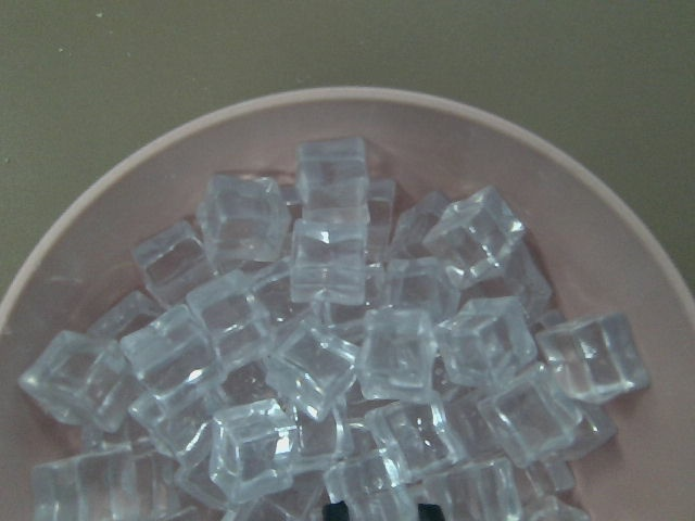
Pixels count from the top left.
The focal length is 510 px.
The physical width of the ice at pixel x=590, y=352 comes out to 25 millimetres.
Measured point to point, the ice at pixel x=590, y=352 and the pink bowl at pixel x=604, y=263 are 29 millimetres apart.
